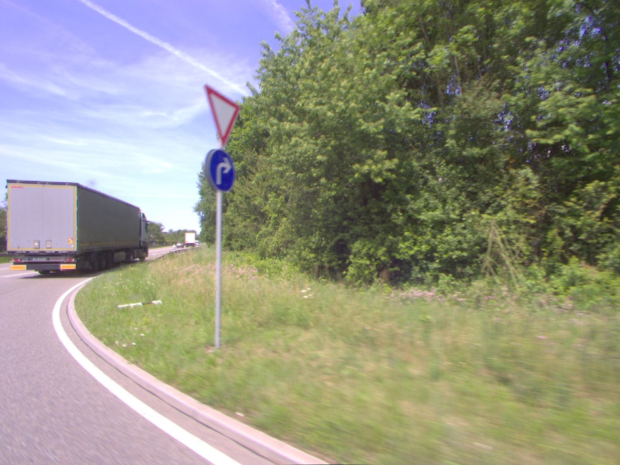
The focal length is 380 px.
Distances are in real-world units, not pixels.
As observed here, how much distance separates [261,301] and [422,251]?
5.83m

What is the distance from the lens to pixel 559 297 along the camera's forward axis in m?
8.45

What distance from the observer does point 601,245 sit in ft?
33.6

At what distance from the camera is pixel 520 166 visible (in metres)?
10.8

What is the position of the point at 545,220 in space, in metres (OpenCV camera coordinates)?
(7.70, -0.37, 12.10)

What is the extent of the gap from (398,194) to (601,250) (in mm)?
5866

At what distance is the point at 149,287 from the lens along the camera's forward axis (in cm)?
1173

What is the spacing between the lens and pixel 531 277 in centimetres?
966

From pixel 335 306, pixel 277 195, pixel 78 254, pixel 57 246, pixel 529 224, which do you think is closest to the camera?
pixel 335 306

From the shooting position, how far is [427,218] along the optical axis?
10.9 meters

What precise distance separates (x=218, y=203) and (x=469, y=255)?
115ft

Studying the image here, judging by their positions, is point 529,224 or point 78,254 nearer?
point 529,224

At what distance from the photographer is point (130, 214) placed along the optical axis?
26.6m

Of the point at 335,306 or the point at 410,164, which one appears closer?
the point at 335,306

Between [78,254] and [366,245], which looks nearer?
[366,245]

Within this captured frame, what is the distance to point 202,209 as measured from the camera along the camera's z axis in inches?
1751

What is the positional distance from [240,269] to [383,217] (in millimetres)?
7592

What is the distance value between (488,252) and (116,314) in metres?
9.61

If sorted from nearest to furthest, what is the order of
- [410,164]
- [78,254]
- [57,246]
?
1. [410,164]
2. [57,246]
3. [78,254]

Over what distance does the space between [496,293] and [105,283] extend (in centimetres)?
1204

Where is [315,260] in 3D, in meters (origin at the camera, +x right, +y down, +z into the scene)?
(0.23, 0.97, 13.58)

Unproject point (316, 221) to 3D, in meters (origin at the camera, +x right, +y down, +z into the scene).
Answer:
(0.25, -0.38, 14.23)

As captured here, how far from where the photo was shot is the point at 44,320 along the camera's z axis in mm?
7820
